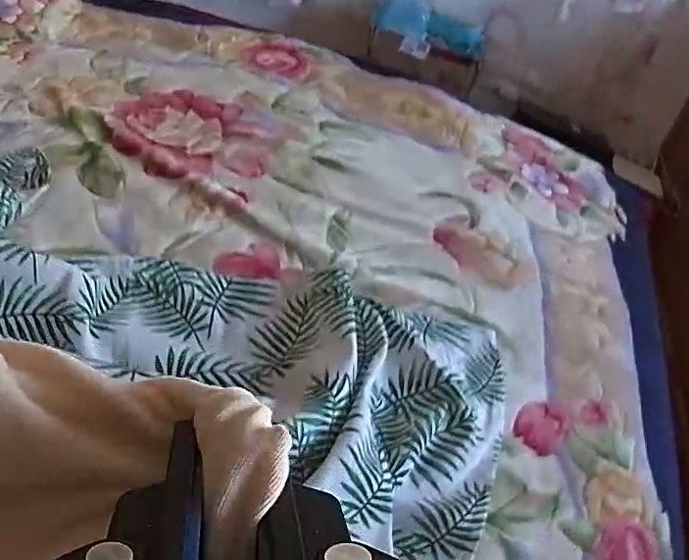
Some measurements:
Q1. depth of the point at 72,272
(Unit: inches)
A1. Close to 21.5 in.

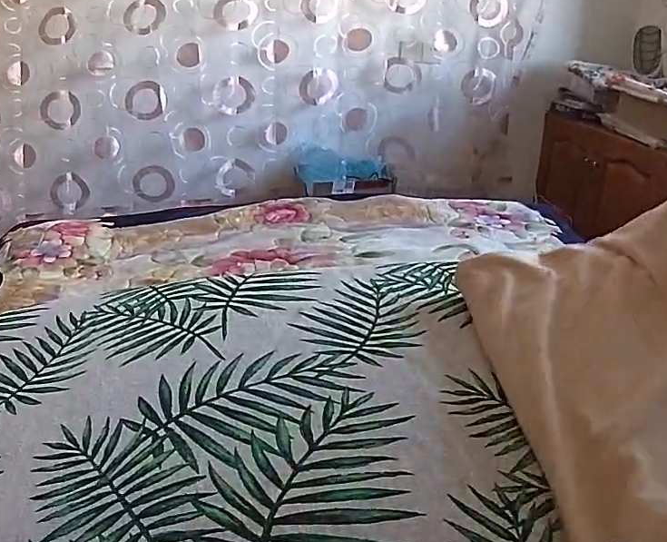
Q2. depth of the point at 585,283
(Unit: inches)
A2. Close to 12.2 in.

